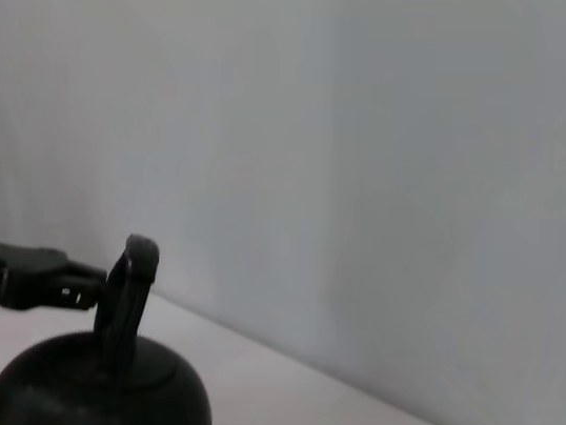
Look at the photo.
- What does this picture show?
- It shows a black rounded object with an upright bar and a side arm at the lower left, with a pale surface and a bare grey-white wall behind it.
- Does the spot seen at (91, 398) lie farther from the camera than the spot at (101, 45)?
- Nope.
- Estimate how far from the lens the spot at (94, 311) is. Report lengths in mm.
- It's roughly 746 mm from the lens.
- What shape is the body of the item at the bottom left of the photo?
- It is rounded, like a dome.
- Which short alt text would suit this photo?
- A dark, rounded object with an upright piece on top, in front of a plain pale wall.
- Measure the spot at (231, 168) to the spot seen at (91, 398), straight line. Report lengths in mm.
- That's roughly 289 mm.
